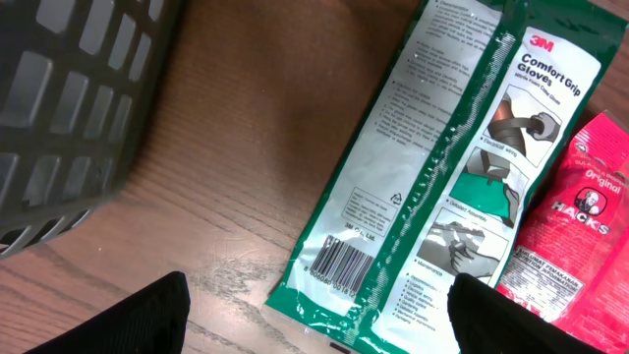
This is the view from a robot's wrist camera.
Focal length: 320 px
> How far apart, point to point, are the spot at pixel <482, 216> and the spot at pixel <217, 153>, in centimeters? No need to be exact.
19 centimeters
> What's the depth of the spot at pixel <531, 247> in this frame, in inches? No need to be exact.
8 inches
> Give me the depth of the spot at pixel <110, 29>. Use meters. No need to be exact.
0.14 meters
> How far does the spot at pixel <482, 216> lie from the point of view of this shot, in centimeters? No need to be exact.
22 centimeters
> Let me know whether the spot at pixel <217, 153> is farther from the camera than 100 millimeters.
Yes
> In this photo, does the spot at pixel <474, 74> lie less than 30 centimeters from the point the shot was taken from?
Yes
